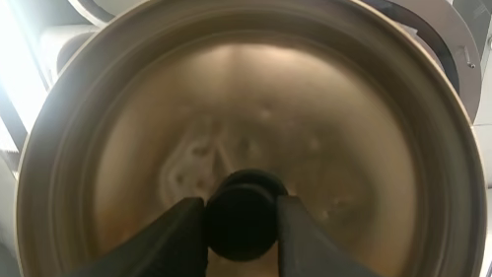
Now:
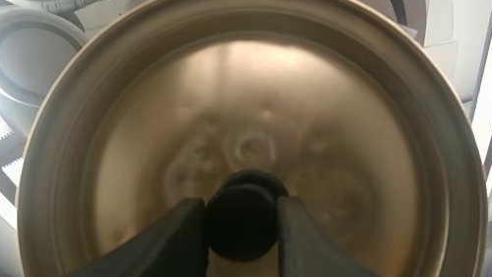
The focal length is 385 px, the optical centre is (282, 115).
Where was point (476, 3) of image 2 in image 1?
out of view
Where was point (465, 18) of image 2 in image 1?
out of view
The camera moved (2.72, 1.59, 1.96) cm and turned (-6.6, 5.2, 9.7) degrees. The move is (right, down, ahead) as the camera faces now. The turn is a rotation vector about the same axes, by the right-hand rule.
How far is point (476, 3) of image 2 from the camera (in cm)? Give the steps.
Match in image 1: out of view, so can't triangulate
Estimated depth: about 201.0 cm
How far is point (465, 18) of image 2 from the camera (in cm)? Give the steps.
Match in image 1: out of view, so can't triangulate
Estimated depth: about 205.8 cm
